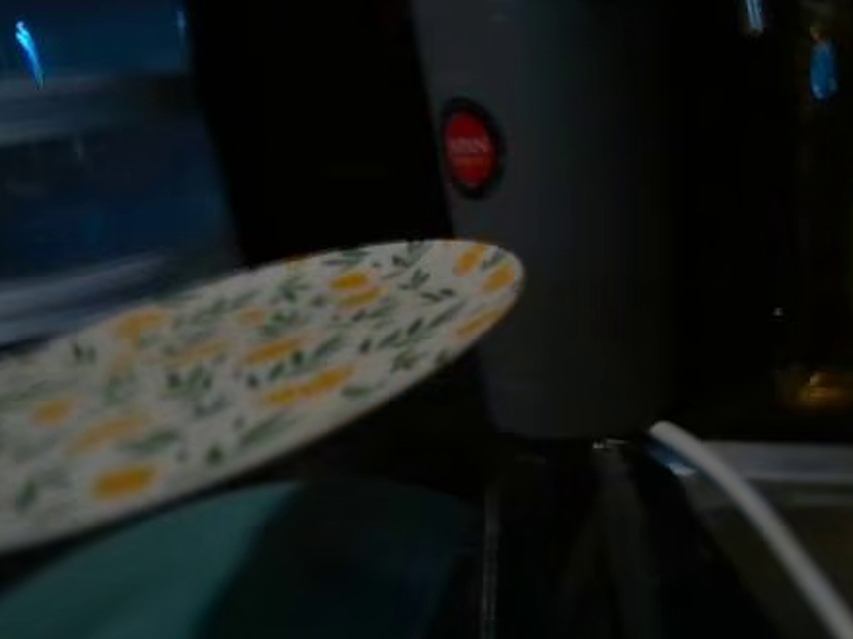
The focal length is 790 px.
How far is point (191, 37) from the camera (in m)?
0.504
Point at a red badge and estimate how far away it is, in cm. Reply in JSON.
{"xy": [468, 135], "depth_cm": 36.8}
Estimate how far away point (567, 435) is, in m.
0.409
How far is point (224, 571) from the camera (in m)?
0.292
